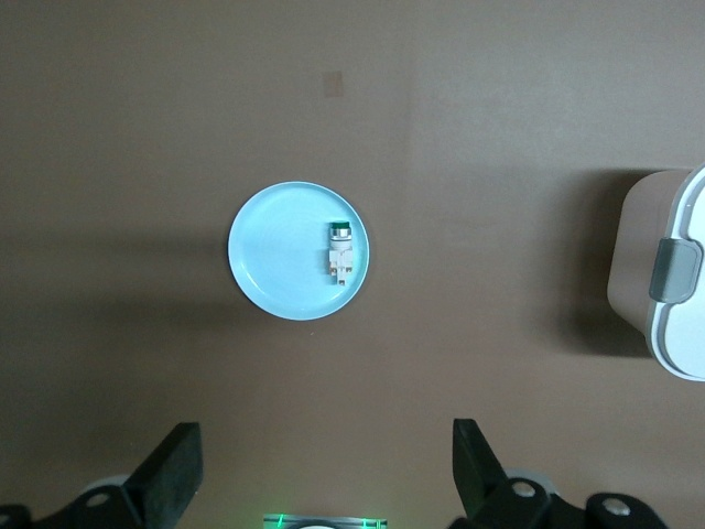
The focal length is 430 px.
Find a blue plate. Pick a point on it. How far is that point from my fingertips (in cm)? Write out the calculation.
Where the fingertips would meet: pixel (329, 430), depth: about 16.4 cm
Blue plate: pixel (278, 243), depth: about 57.4 cm
Ahead = object depth - fingertip depth = 57.4 - 16.4 = 41.0 cm
Right of the fingertips: about -9.4 cm
Down from the fingertips: about -9.7 cm
Distance = sqrt(ahead^2 + right^2 + down^2) = sqrt(41.0^2 + (-9.4)^2 + (-9.7)^2) = 43.2 cm
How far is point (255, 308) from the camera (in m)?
0.598
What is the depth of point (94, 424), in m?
0.647
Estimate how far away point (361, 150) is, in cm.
54.6
